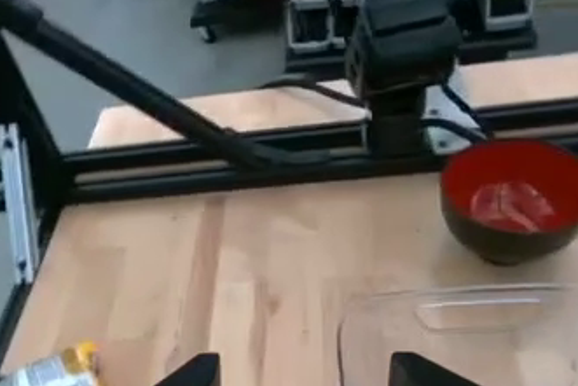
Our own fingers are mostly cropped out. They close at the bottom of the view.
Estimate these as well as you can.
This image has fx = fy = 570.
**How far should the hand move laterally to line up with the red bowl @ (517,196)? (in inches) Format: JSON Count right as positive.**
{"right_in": 8.3}

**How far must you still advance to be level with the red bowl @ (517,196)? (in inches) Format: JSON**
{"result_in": 14.3}

